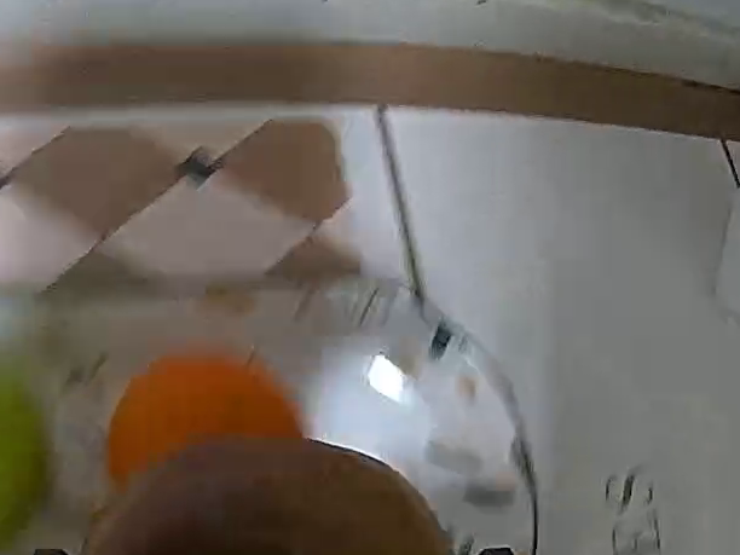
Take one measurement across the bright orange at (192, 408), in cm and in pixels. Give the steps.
True span ~ 5.3 cm
Edge pixels: (107, 434), (281, 382)
Span in the image = sqrt((281 - 107)**2 + (434 - 382)**2) = 182 px
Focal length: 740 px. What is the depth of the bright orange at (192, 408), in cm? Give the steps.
Depth = focal length * true span / span in the image = 740 * 5.3 / 182 = 21.5 cm
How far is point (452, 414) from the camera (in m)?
0.27
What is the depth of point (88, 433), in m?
0.25
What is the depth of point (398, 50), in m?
0.32
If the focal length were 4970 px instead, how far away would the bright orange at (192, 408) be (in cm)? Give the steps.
Depth = focal length * true span / span in the image = 4970 * 5.3 / 182 = 144.7 cm
